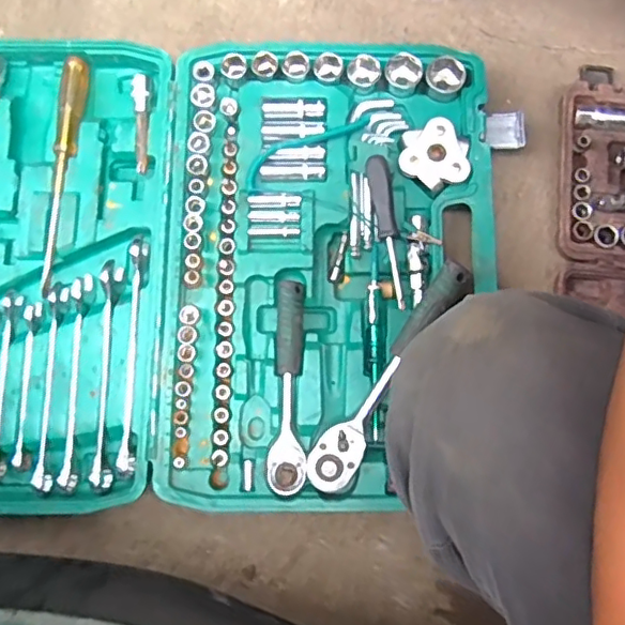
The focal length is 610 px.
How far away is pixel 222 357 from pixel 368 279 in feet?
0.534

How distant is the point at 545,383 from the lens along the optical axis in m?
0.292

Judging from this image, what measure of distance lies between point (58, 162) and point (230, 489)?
368 millimetres

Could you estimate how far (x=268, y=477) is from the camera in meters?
0.587

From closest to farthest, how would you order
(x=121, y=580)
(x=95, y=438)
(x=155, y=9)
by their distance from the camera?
(x=121, y=580) → (x=95, y=438) → (x=155, y=9)

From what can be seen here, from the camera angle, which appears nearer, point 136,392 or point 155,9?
point 136,392

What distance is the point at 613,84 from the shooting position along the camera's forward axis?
25.54 inches

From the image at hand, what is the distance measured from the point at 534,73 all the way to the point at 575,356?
48.0 centimetres

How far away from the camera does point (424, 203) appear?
61.6 cm

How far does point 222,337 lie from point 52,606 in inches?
9.84

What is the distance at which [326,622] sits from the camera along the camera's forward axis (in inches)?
24.03

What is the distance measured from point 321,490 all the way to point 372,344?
0.142 m

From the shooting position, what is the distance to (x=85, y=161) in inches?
24.84

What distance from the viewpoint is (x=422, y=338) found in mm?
351

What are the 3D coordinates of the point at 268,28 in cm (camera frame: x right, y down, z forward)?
(-5.0, -32.3, 67.4)

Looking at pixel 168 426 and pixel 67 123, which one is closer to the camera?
pixel 168 426

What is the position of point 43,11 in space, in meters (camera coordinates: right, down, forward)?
(-0.306, -0.345, 0.691)

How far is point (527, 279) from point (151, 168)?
1.329ft

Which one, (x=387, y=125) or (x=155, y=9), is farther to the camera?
(x=155, y=9)

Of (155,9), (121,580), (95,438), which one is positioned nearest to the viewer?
(121,580)

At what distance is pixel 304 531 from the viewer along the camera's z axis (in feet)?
2.053

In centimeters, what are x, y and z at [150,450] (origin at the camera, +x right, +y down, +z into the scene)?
(-14.7, 12.4, 58.8)

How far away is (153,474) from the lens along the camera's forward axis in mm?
585
